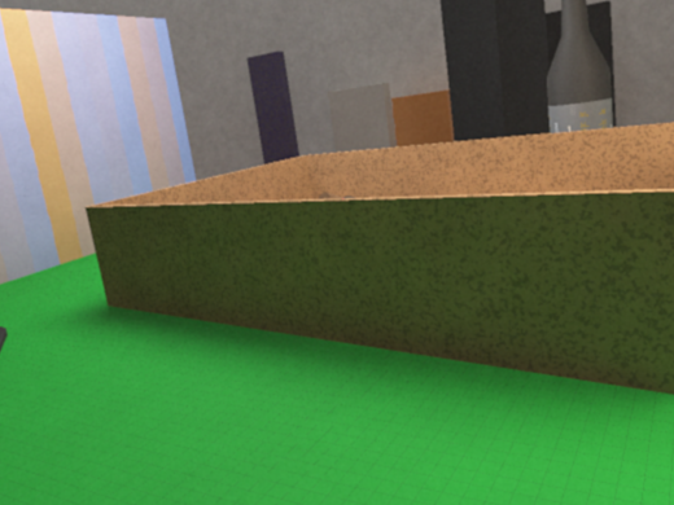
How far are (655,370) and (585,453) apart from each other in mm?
82

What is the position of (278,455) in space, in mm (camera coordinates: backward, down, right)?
(-353, 117, -34)

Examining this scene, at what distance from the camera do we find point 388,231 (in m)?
0.447

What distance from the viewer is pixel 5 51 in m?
0.932

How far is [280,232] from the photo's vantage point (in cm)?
51.4

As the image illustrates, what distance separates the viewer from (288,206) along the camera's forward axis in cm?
50.1

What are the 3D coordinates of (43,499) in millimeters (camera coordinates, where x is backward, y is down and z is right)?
(-342, 138, -165)

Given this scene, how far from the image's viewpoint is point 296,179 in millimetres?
968

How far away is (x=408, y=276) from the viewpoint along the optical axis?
1.467ft

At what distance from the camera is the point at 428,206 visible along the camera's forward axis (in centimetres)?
42.1

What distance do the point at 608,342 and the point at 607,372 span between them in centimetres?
2.0

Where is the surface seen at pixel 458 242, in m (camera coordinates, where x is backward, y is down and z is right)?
(-0.415, -0.007, 0.082)

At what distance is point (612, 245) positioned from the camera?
0.356m

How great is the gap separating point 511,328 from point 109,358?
35.2 centimetres

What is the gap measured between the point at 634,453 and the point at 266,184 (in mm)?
688

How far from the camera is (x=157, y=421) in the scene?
1.359 ft
